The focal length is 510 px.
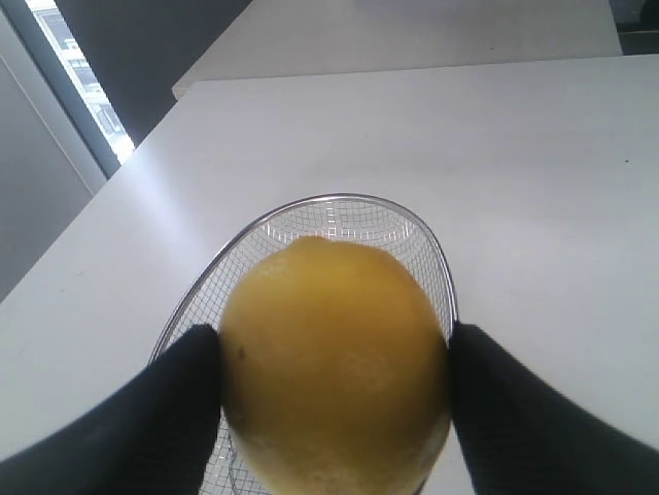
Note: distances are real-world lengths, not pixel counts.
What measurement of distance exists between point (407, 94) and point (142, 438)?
2.233ft

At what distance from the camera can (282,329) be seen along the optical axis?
4.09 inches

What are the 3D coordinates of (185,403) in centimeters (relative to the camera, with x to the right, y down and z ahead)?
(-2.6, 3.3, 9.4)

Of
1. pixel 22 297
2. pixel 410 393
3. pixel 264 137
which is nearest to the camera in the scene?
pixel 410 393

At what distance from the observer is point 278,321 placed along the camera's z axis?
10.5 centimetres

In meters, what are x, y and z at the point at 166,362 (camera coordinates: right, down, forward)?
(-0.030, 0.026, 0.095)

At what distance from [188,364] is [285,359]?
1.9cm

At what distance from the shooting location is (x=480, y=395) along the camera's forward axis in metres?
0.098

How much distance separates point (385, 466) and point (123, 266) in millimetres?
502

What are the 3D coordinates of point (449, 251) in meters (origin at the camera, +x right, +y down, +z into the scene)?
(0.113, 0.024, 0.469)

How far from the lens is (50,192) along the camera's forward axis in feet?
3.433

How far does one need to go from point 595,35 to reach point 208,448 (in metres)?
0.767

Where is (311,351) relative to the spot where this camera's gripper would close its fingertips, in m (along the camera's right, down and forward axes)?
(-0.005, -0.007, -0.018)

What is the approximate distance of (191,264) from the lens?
1.714ft

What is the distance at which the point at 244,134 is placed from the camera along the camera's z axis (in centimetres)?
71.4

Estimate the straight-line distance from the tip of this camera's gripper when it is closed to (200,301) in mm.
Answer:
313

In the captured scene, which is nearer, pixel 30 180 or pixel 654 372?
pixel 654 372

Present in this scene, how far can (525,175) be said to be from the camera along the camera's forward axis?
0.520 meters

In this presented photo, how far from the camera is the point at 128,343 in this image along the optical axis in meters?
0.459

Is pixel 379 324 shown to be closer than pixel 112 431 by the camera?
No

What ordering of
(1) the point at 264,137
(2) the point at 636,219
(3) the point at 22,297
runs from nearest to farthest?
(2) the point at 636,219 → (3) the point at 22,297 → (1) the point at 264,137

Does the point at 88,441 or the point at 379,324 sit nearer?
the point at 88,441

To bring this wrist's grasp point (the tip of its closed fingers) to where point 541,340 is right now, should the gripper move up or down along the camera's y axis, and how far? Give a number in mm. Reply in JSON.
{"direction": "down", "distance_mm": 54}

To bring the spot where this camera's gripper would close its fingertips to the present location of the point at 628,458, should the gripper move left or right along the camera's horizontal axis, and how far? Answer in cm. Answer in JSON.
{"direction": "right", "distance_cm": 3.8}

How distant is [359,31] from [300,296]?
882 mm

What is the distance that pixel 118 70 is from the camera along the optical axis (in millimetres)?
948

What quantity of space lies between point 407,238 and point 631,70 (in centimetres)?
39.8
